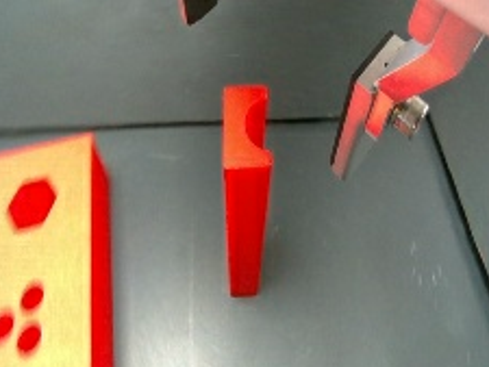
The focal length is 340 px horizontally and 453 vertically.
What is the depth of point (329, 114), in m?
0.355
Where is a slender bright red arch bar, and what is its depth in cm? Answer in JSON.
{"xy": [248, 168], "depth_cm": 15.9}
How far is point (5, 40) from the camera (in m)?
0.324
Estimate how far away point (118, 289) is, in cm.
27.9
